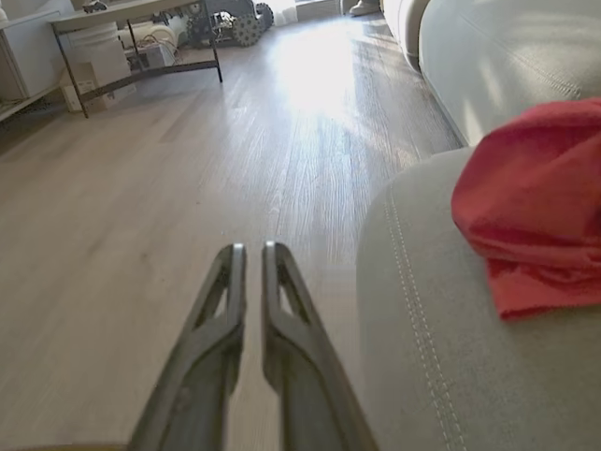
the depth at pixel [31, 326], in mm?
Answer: It's 907mm away.
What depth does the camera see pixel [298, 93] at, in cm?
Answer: 194.3cm from the camera.
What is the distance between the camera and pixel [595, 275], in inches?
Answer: I'd estimate 10.4in.
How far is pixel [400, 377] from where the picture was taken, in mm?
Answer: Somewhere near 319mm.
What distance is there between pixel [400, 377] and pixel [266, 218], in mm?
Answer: It's about 819mm.
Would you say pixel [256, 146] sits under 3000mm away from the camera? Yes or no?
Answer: Yes
